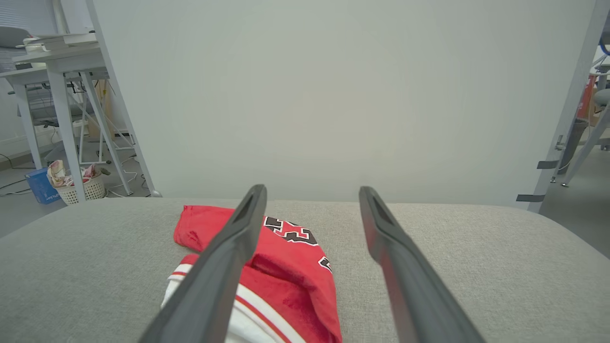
Checking the spot at (x=77, y=160) against the garment at (x=295, y=267), the farther from the camera turns out to be the spot at (x=77, y=160).
The spot at (x=335, y=251) lies at roughly thirteen inches from the camera.
The spot at (x=488, y=26) appears at a camera distance of eighteen inches.
The spot at (x=345, y=142) is at a depth of twenty-four inches.
In this image, the depth of the spot at (x=60, y=320) is roughly ten inches.
The spot at (x=275, y=105) sits twenty-four inches from the camera.
The segment joining the garment at (x=295, y=267) and the spot at (x=186, y=285) has a length of seven inches.
